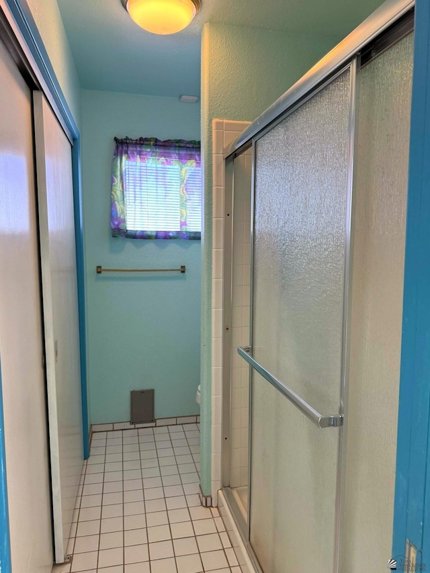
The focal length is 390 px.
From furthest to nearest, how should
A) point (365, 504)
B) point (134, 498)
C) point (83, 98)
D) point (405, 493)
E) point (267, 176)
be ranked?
point (83, 98), point (134, 498), point (267, 176), point (365, 504), point (405, 493)

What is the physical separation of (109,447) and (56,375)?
1.30m

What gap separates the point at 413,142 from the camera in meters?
0.63

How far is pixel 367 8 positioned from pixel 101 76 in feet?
5.06

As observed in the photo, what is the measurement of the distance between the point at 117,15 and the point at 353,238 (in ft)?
5.28

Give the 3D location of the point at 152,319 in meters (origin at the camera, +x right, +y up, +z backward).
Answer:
(-0.47, -0.25, -2.91)

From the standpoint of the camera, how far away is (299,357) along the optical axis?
1.20 metres

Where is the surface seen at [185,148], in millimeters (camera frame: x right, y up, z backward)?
(-213, 1006, -2816)

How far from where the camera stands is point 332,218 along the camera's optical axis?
1.02 m

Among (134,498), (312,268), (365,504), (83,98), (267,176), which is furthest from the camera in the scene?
(83,98)

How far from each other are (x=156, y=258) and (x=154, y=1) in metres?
1.63

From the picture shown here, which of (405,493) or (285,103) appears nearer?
(405,493)

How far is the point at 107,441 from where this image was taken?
8.99 feet

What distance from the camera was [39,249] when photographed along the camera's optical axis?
1.48m

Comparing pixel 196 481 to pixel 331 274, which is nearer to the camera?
pixel 331 274

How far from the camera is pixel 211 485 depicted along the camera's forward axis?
6.73 ft

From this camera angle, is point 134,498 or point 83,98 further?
point 83,98

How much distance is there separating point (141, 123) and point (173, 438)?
2275 millimetres

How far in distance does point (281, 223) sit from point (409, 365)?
0.78 metres

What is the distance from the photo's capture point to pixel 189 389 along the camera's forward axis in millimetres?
3027

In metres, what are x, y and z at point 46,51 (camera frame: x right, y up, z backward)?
(-0.59, 0.83, -1.36)

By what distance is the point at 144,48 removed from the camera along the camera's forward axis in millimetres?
2059

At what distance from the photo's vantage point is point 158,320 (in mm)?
2916
